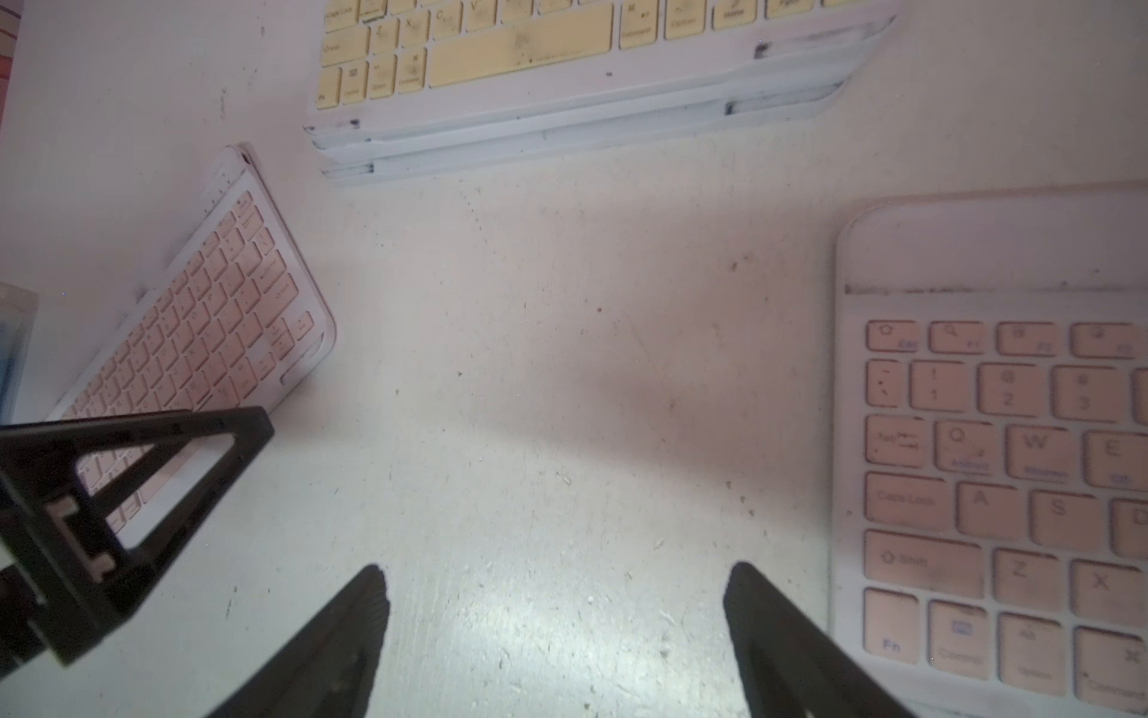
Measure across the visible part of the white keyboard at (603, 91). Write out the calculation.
Actual size ≈ 23.1 cm
Endpoints: (311, 91), (835, 91)
Size in the image = 835 − 311 = 524 px
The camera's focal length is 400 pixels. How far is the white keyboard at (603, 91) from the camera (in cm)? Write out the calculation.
Distance from the camera = focal length × actual size ÷ size in the image = 400 × 23.1 ÷ 524 = 17.6 cm
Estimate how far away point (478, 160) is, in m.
0.19
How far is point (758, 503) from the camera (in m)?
0.15
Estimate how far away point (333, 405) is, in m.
0.21
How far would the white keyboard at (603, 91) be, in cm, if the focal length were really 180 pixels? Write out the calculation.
Distance from the camera = focal length × actual size ÷ size in the image = 180 × 23.1 ÷ 524 = 7.9 cm
